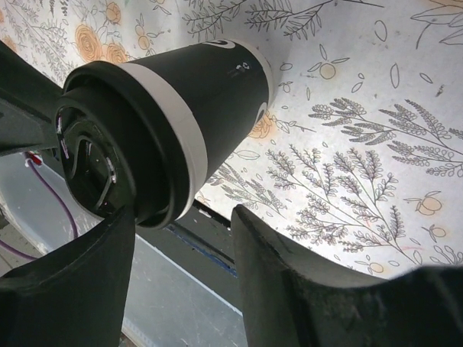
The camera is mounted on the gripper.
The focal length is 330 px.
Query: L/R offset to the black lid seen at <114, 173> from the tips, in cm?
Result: Looks like 3.0 cm to the left.
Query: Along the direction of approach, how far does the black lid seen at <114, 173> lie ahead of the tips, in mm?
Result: Roughly 10 mm.
